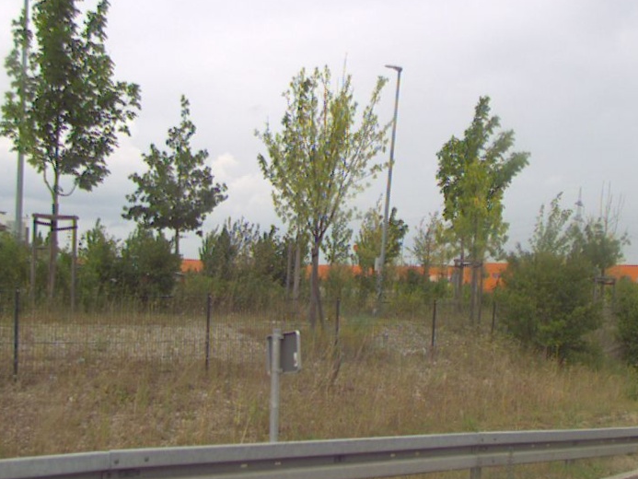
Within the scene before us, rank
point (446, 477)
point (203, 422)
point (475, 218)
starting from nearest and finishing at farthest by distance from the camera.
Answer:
1. point (446, 477)
2. point (203, 422)
3. point (475, 218)

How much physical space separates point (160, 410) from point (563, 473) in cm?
460

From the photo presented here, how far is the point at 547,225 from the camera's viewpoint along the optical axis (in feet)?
177

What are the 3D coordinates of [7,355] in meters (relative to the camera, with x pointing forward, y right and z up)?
(11.04, -3.86, -1.37)

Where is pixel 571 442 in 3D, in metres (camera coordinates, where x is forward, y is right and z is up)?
(9.65, 2.67, -2.07)

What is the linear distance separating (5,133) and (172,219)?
37.3ft

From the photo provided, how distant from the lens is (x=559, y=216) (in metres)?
54.0

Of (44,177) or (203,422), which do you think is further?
(44,177)

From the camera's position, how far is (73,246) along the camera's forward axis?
16908mm

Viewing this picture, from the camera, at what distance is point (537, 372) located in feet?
55.4

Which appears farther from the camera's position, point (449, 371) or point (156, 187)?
point (156, 187)

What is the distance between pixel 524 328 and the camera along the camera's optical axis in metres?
21.2

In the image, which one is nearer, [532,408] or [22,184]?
[532,408]

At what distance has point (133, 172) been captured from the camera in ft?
91.1

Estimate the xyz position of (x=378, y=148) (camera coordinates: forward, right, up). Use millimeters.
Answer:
(17011, 1071, 1564)

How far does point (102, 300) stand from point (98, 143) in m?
3.27

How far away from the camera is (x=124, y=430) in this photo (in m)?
9.63

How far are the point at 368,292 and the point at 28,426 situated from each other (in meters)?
19.9

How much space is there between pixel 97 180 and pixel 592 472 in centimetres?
1105

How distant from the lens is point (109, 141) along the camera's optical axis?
17.1m

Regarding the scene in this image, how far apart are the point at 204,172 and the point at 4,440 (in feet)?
65.7

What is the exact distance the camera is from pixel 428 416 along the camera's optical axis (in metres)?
12.4

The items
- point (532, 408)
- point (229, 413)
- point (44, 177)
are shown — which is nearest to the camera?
point (229, 413)
